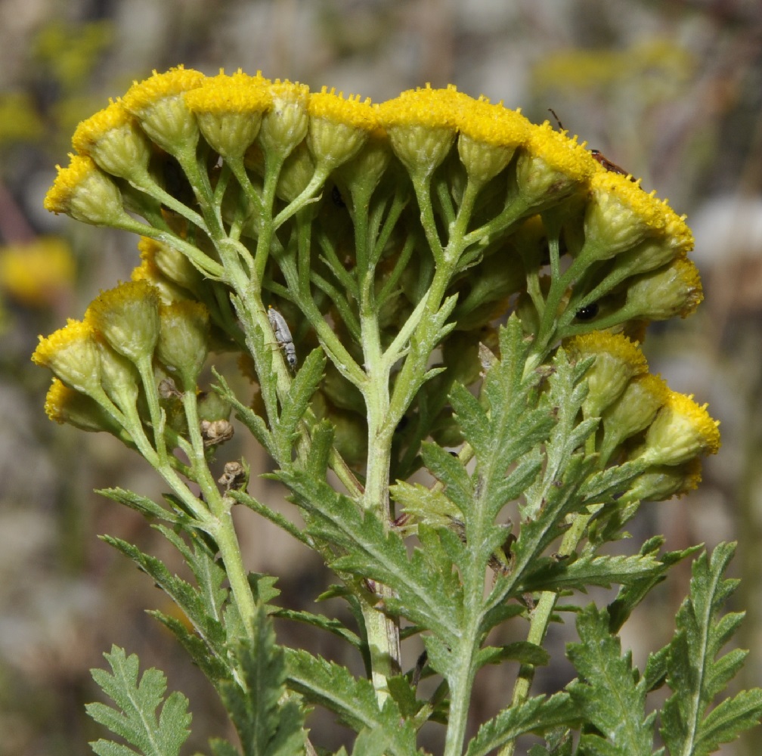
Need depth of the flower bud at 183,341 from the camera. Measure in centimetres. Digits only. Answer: 11.1
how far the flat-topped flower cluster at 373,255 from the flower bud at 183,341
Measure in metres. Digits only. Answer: 0.017
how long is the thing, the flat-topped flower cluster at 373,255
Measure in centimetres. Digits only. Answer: 5.1
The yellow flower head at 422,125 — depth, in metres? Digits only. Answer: 0.105
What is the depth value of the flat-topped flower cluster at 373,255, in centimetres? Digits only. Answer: 10.8
